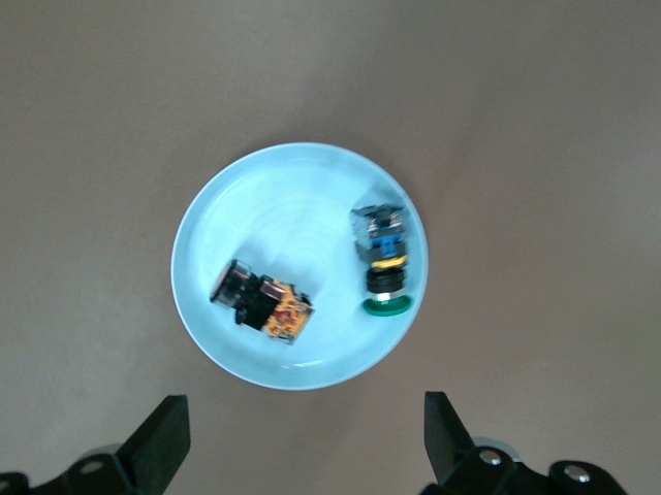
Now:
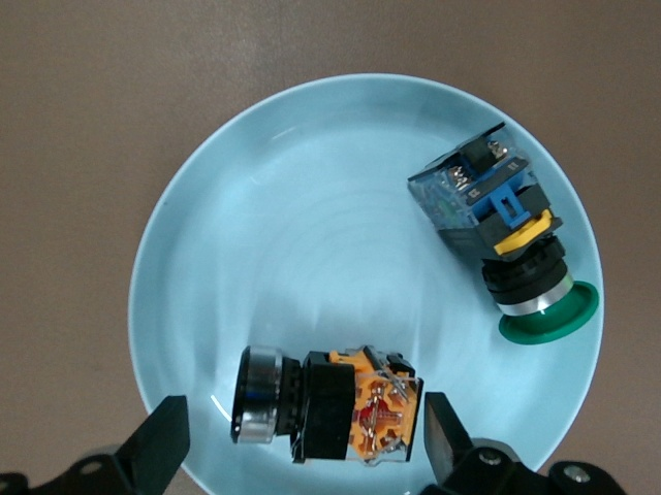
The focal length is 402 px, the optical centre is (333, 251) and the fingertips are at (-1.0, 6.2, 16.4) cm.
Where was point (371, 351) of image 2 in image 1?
[294, 287]
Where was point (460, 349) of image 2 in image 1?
[340, 305]
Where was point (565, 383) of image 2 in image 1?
[384, 340]
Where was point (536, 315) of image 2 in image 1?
[382, 302]
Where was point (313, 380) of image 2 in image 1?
[261, 288]
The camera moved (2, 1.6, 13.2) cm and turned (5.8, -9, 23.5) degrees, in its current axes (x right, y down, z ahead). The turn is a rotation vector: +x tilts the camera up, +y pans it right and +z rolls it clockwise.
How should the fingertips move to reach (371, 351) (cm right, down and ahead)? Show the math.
Same point in image 1: (294, 287)
Lens distortion: small
With the camera's turn undone = (294, 287) rotated by (-5.8, 9, -23.5) degrees = (382, 327)
Shift in y = 327 − 351 = -24 px
Pixels from centre = 327 − 251 = 76 px
Depth = (focal length × move down − pixels from centre × move ahead) ÷ shift = (402 × 1.6 − 76 × 13.2) ÷ (-24) = (643.2 − 1003.2) ÷ (-24) = -360 ÷ (-24) = 15.0 cm
Right of the camera = (x − centre x) × depth ÷ focal length = (371 − 333) × 15.0 ÷ 402 = 1.4 cm
Down from the camera = (y − centre y) × depth ÷ focal length = (351 − 251) × 15.0 ÷ 402 = 3.7 cm
Offset = (right, down, depth) − fingertips = (1.4, 3.7, 15.0) − (-1.0, 6.2, 16.4) = (2.4, -2.5, -1.4) cm
Between the fingers? no
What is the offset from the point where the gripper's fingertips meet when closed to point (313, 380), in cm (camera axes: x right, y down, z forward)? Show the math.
Same point in image 1: (261, 288)
Lens distortion: small
With the camera's turn undone = (261, 288) rotated by (-5.8, 9, -23.5) degrees = (352, 341)
Shift in x = 352 − 313 = 39 px
Pixels from centre = 352 − 333 = 19 px
Depth = (focal length × move right − pixels from centre × move ahead) ÷ shift = (402 × 2 − 19 × 13.2) ÷ 39 = (804 − 250.8) ÷ 39 = 553.2 ÷ 39 = 14.2 cm
Right of the camera = (x − centre x) × depth ÷ focal length = (313 − 333) × 14.2 ÷ 402 = -0.7 cm
Down from the camera = (y − centre y) × depth ÷ focal length = (380 − 251) × 14.2 ÷ 402 = 4.6 cm
Offset = (right, down, depth) − fingertips = (-0.7, 4.6, 14.2) − (-1.0, 6.2, 16.4) = (0.3, -1.6, -2.2) cm
Between the fingers? no
